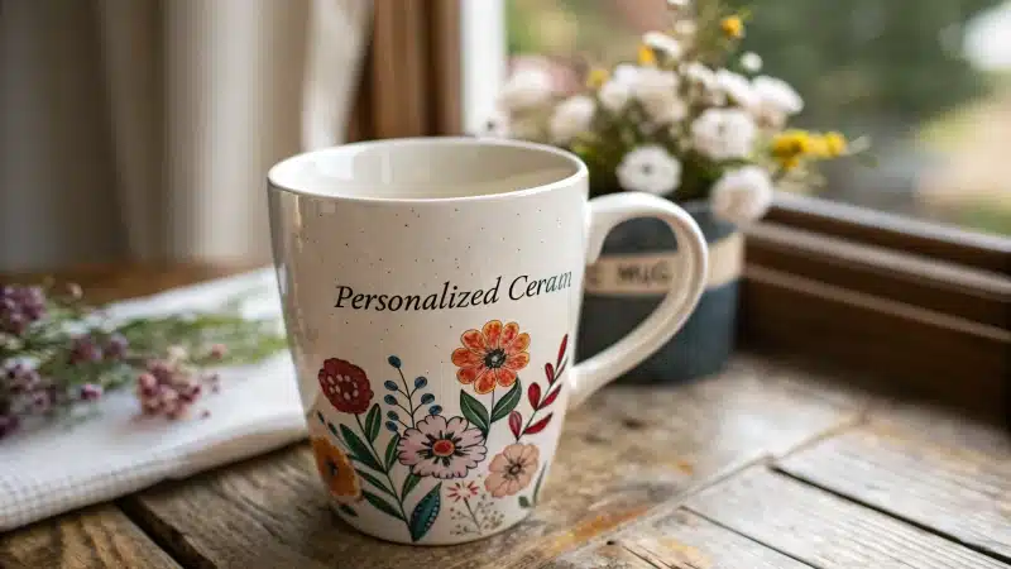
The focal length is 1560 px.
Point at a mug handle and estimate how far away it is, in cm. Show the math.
Position in the image: (667, 306)
Opposite edges: (581, 402), (665, 200)
Apparent size = sqrt((665 - 581)^2 + (402 - 200)^2) = 219 px
Physical size ≈ 6.5 cm
Depth = focal length * physical size / apparent size = 1560 * 6.5 / 219 = 46.3 cm
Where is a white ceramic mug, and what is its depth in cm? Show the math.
Position in the image: (450, 320)
Opposite edges: (401, 540), (488, 142)
Apparent size = sqrt((488 - 401)^2 + (540 - 142)^2) = 407 px
Physical size ≈ 11.1 cm
Depth = focal length * physical size / apparent size = 1560 * 11.1 / 407 = 42.5 cm
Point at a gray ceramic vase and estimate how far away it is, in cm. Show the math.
Position in the image: (646, 287)
Opposite edges: (580, 358), (741, 238)
Apparent size = sqrt((741 - 580)^2 + (358 - 238)^2) = 201 px
Physical size ≈ 6.9 cm
Depth = focal length * physical size / apparent size = 1560 * 6.9 / 201 = 53.6 cm
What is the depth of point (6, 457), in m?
0.472
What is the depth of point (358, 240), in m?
0.409
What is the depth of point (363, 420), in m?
0.428
